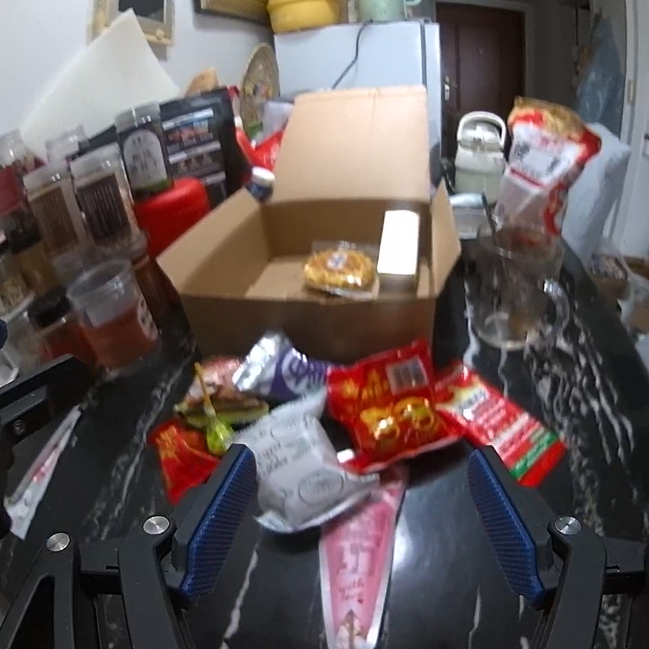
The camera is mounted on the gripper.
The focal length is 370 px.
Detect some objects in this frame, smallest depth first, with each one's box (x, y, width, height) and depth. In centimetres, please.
1. white snack packet: [234, 388, 145, 145]; 21.3 cm
2. red snack bag: [148, 418, 72, 88]; 24.8 cm
3. red snack bag: [436, 363, 130, 124]; 25.7 cm
4. purple and silver packet: [233, 331, 97, 70]; 27.6 cm
5. red snack bag: [327, 340, 133, 133]; 28.3 cm
6. clear plastic jar: [70, 144, 69, 111]; 29.5 cm
7. clear plastic jar: [115, 103, 58, 97]; 31.0 cm
8. glass mug: [471, 223, 99, 127]; 31.2 cm
9. clear plastic jar: [67, 259, 91, 114]; 31.6 cm
10. packaged pastry: [495, 97, 106, 137]; 37.3 cm
11. small white box: [377, 210, 43, 84]; 41.7 cm
12. packaged pastry: [304, 242, 72, 57]; 43.2 cm
13. cardboard box: [159, 86, 301, 277]; 48.0 cm

